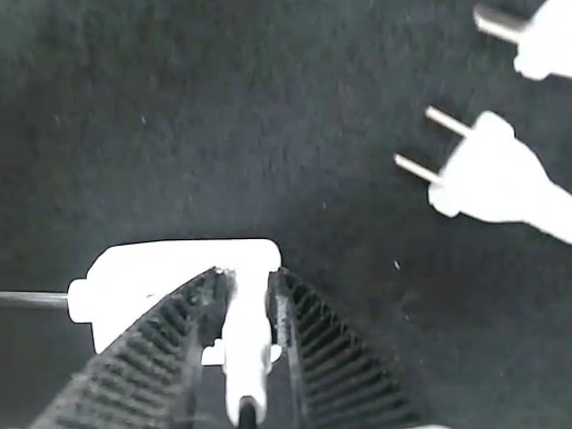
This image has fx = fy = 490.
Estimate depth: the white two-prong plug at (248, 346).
4.5 inches.

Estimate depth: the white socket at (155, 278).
5.1 inches.

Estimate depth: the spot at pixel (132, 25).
4.0 inches.

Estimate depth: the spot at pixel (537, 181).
4.6 inches.

